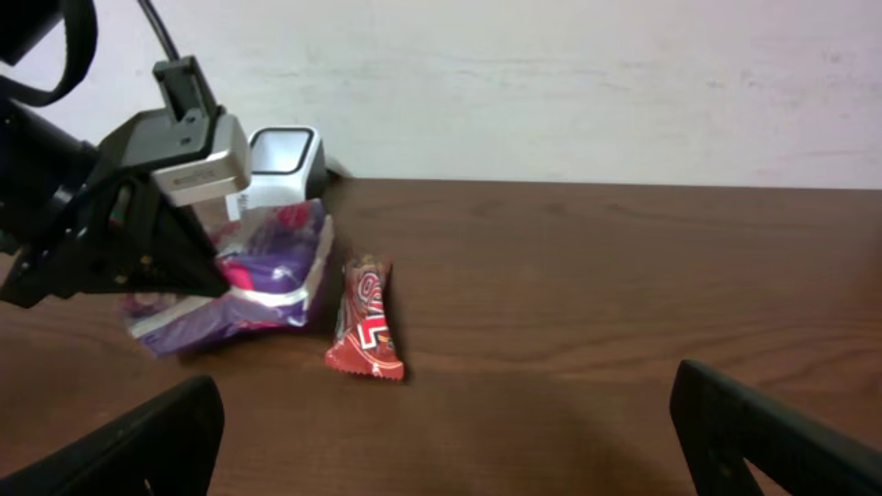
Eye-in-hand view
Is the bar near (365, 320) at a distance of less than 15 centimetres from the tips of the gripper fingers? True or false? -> False
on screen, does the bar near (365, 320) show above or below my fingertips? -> Above
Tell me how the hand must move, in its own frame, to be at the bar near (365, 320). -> Left 5.1 centimetres, down 10.8 centimetres, forward 19.4 centimetres
